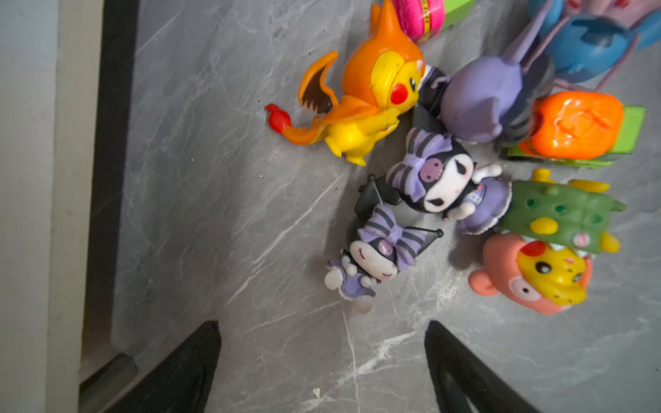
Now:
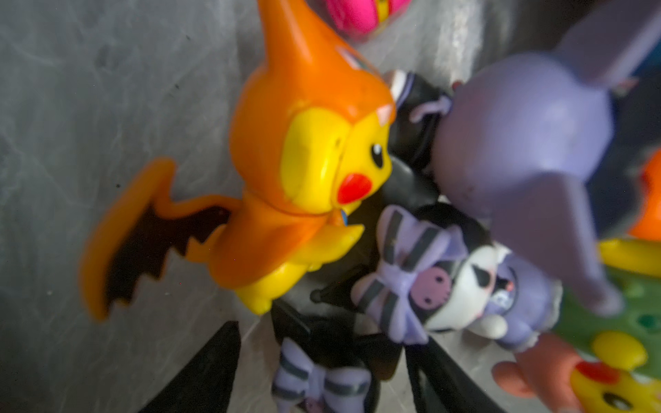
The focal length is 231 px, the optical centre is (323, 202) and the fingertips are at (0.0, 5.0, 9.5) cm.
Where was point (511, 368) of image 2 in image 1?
[483, 270]
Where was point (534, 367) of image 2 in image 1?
[496, 258]
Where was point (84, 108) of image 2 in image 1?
[258, 56]
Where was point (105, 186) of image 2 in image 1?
[251, 100]
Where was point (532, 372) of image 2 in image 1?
[492, 263]
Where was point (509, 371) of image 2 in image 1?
[479, 273]
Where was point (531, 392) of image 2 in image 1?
[494, 288]
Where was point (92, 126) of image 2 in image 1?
[258, 66]
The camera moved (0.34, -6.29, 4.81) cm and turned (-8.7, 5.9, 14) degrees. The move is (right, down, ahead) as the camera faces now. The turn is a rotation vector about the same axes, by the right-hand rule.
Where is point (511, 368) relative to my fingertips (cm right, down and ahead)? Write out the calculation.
Match in image 1: (483, 270)
Lens distortion: small
Corrected for the turn = (483, 270) rotated by (8.7, -5.9, -14) degrees = (454, 196)
Parallax in y = 196 − 368 = -172 px
Pixels from centre = 196 − 202 = -6 px
Depth = (focal length × move down − pixels from centre × move ahead) / parallax = (231 × (-6.29) − (-6) × 4.81) / (-172) = (-1452.99 − (-28.86)) / (-172) = -1424.13 / (-172) = 8.3 cm
Right of the camera ≈ 6.7 cm
Down from the camera ≈ 5.6 cm
From the fingertips = (right, down, depth) − fingertips = (6.7, 5.6, 8.3) − (0.0, 5.0, 9.5) = (6.7, 0.6, -1.2) cm
Between the fingers? no
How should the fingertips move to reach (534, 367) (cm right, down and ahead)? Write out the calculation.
Match in image 1: (496, 258)
Lens distortion: small
Corrected for the turn = (496, 258) rotated by (8.7, -5.9, -14) degrees = (463, 183)
Parallax in y = 183 − 367 = -184 px
Pixels from centre = 183 − 202 = -19 px
Depth = (focal length × move down − pixels from centre × move ahead) / parallax = (231 × (-6.29) − (-19) × 4.81) / (-184) = (-1452.99 − (-91.39)) / (-184) = -1361.6 / (-184) = 7.4 cm
Right of the camera ≈ 6.8 cm
Down from the camera ≈ 4.9 cm
From the fingertips = (right, down, depth) − fingertips = (6.8, 4.9, 7.4) − (0.0, 5.0, 9.5) = (6.8, -0.1, -2.1) cm
Between the fingers? no
